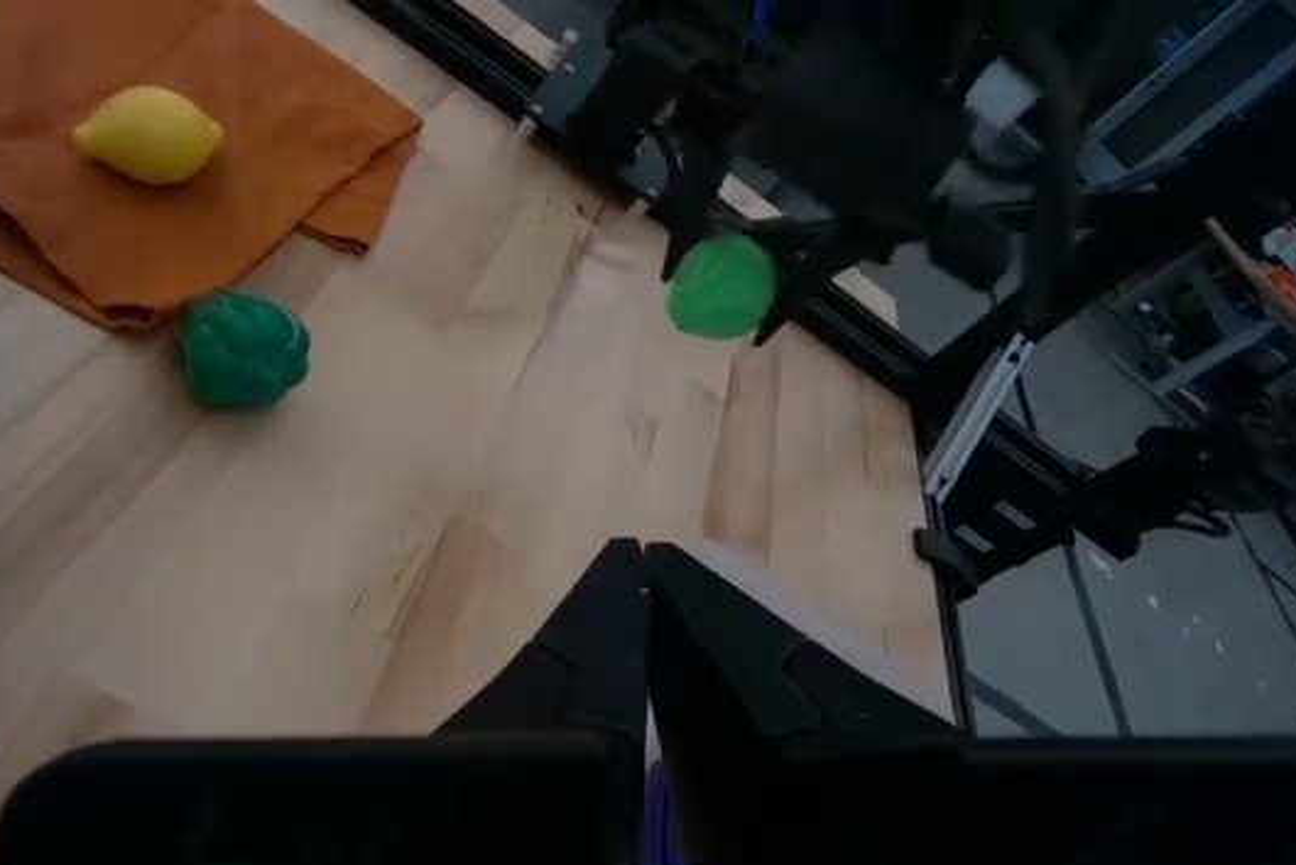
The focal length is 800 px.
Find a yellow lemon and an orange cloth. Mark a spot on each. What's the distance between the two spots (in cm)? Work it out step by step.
Yellow lemon: pixel (150, 133), depth ≈ 35.9 cm
Orange cloth: pixel (121, 246), depth ≈ 34.7 cm
Difference in the image plane ≈ 5.5 cm
Depth difference = 35.9 − 34.7 = 1.2 cm
Total distance = √(difference in the image plane² + depth difference²) = √(5.5² + 1.2²) = 5.6 cm
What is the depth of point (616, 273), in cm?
57.2
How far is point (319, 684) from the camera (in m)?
0.292
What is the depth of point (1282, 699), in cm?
302.7
